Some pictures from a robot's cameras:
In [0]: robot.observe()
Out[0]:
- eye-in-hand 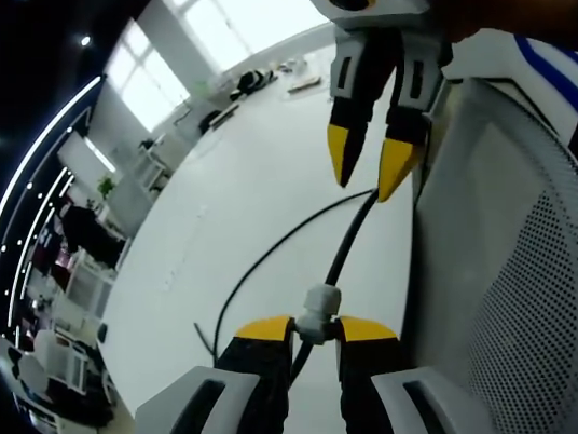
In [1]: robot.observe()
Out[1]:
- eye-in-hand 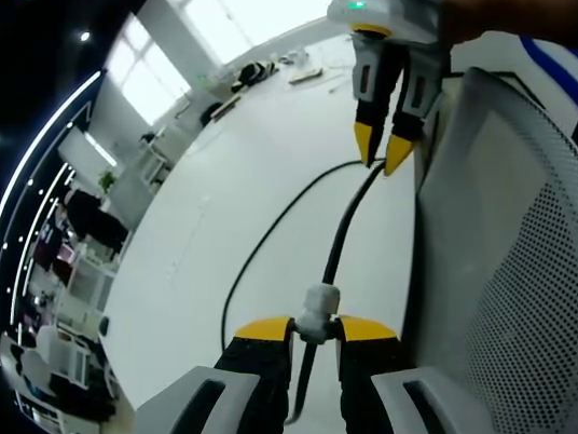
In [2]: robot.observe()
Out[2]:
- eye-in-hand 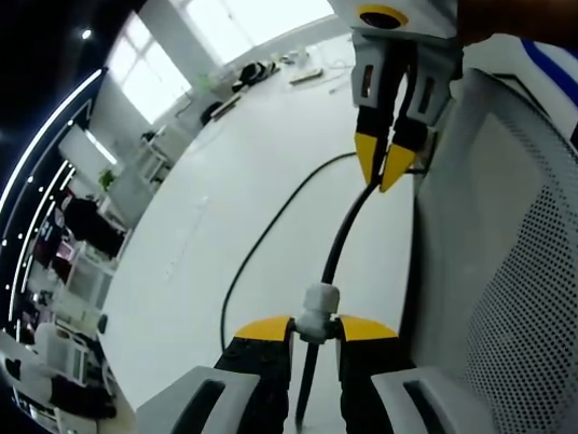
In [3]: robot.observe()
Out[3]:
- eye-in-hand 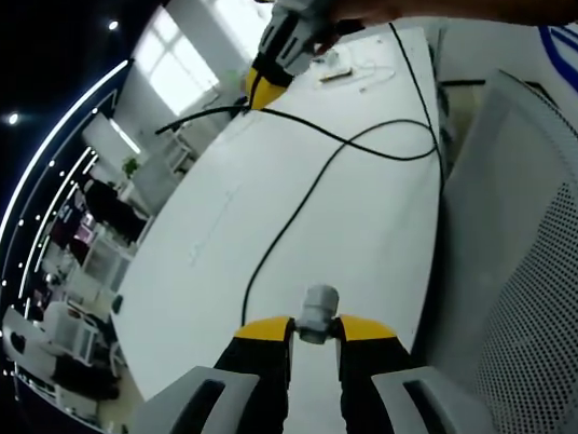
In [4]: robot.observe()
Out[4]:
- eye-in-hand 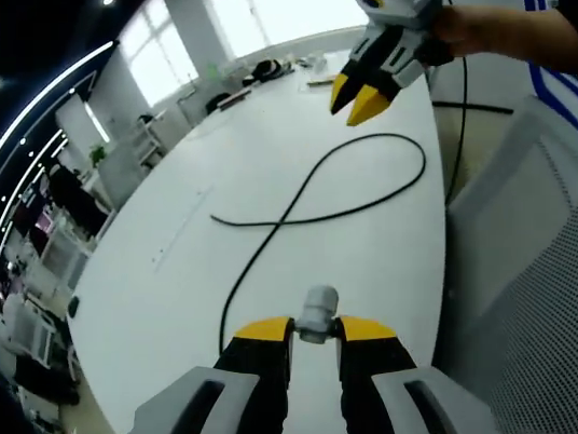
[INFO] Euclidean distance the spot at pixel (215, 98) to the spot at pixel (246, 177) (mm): 1119
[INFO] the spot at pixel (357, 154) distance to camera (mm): 475
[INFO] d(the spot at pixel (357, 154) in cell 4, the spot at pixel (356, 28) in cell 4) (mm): 2007
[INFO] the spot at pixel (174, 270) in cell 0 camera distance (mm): 595
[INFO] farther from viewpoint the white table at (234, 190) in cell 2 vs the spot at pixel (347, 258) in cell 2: white table at (234, 190) in cell 2
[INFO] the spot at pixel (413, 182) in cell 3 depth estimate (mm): 366
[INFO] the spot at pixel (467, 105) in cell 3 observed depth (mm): 1269
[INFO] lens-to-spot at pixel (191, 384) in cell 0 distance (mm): 48
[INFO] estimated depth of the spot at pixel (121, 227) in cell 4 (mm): 737
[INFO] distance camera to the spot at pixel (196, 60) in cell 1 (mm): 2270
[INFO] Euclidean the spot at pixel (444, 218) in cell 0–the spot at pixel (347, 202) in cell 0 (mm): 199
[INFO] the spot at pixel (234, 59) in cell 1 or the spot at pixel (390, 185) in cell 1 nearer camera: spot at pixel (390, 185) in cell 1
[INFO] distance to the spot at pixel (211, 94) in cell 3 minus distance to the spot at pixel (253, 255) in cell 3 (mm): 2464
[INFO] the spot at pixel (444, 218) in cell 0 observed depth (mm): 238
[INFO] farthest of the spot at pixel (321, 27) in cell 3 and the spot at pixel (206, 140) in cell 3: spot at pixel (206, 140) in cell 3
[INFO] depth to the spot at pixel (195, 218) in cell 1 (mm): 670
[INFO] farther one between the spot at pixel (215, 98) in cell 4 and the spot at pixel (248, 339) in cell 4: spot at pixel (215, 98) in cell 4
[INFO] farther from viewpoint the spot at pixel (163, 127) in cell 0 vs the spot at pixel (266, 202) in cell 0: spot at pixel (163, 127) in cell 0
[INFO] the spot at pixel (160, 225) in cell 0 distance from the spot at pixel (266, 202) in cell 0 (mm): 585
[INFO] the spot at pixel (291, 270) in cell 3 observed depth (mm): 403
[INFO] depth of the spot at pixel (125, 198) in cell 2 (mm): 1301
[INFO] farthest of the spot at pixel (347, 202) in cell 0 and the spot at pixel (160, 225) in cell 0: spot at pixel (160, 225) in cell 0
